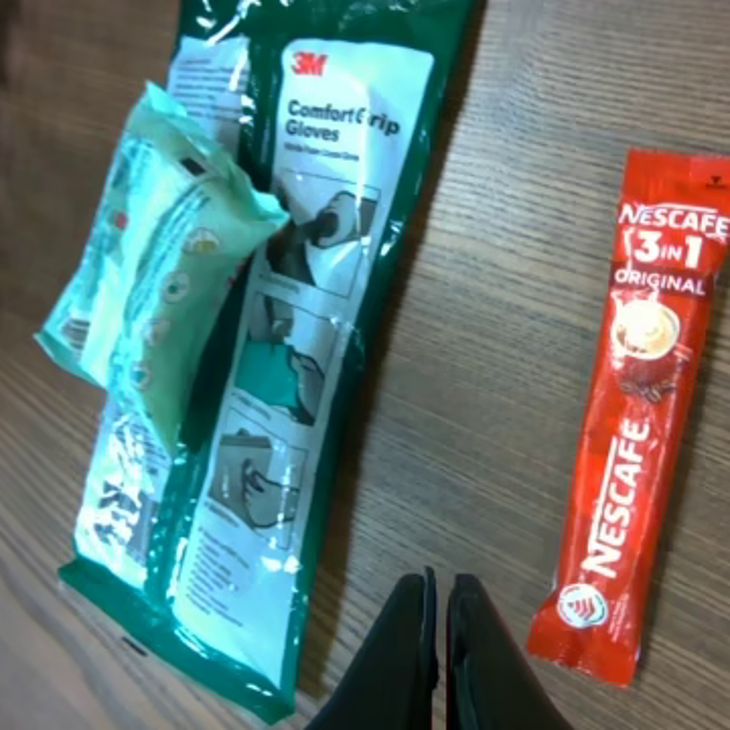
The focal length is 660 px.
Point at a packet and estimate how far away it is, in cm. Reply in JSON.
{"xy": [682, 191], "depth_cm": 18.2}
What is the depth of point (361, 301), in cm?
22.8
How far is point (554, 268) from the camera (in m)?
0.21
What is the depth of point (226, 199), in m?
0.22
